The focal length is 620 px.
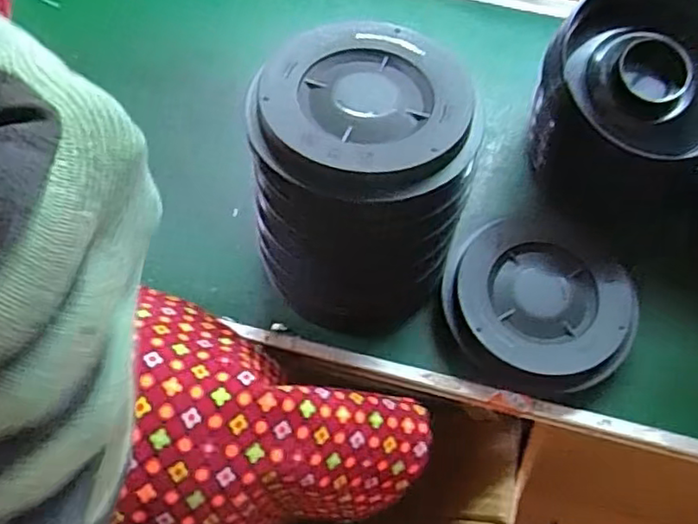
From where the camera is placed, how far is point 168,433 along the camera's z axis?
0.265 meters

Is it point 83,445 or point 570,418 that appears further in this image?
point 570,418

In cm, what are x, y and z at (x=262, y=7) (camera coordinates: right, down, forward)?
(-7.6, -22.1, 54.0)

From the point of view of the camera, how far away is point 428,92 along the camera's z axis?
12.71 inches

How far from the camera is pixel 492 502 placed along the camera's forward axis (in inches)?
15.84

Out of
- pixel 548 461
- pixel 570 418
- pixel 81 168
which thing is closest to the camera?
pixel 81 168

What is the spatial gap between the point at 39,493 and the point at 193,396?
0.492 ft

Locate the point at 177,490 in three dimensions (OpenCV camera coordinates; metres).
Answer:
(-0.074, 0.098, 0.267)

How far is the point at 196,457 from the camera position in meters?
0.270

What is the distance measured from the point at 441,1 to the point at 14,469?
514mm

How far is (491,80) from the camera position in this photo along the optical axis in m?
0.503

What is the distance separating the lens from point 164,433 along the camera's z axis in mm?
264

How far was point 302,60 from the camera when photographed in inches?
13.00

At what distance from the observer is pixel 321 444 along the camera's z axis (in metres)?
0.302

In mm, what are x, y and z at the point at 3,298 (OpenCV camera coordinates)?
(-59, 6, 106)

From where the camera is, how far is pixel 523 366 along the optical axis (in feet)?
1.234

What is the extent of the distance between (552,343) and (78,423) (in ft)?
1.027

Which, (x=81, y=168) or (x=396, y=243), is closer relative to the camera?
(x=81, y=168)

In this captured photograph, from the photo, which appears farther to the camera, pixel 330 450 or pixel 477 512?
pixel 477 512

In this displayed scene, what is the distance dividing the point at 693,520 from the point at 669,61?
55.2 cm

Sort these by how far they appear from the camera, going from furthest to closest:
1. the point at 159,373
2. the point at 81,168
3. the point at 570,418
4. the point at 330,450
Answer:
1. the point at 570,418
2. the point at 330,450
3. the point at 159,373
4. the point at 81,168

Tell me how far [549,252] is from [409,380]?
0.416 feet

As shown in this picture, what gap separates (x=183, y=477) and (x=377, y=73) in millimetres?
222
